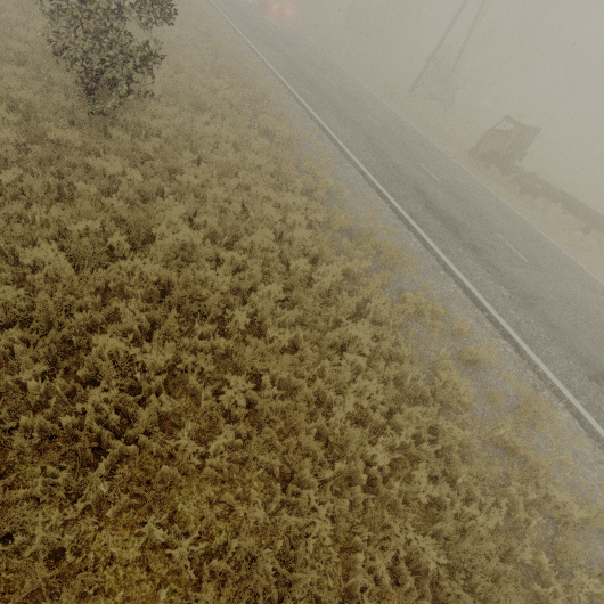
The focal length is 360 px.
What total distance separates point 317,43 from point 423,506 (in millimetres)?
34659

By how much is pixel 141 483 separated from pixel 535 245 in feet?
49.0

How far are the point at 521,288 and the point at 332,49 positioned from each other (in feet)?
95.6

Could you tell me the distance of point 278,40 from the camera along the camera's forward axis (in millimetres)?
25121

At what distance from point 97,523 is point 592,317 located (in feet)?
43.7

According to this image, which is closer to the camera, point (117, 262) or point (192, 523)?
point (192, 523)

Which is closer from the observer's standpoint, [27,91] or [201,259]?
[201,259]

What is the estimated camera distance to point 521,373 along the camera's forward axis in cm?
857

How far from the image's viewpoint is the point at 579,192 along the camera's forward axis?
72.8 feet

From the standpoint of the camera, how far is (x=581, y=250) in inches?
641

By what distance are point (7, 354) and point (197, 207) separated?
5.15 metres

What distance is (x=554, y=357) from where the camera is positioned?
9152mm

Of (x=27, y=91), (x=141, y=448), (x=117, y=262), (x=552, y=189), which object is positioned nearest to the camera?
(x=141, y=448)

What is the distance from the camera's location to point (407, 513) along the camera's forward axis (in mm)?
5446

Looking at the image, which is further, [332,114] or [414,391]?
[332,114]

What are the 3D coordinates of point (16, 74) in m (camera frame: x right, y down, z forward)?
(-7.88, -6.24, 10.03)

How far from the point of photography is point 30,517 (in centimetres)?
365

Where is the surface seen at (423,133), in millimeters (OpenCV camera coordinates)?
(6612, -9183, 20768)

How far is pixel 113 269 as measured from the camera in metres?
6.68

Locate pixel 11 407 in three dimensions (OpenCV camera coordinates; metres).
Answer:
(-3.83, 1.39, 4.60)

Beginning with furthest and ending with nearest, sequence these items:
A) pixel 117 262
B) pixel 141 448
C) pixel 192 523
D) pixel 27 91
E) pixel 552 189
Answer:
pixel 552 189, pixel 27 91, pixel 117 262, pixel 141 448, pixel 192 523
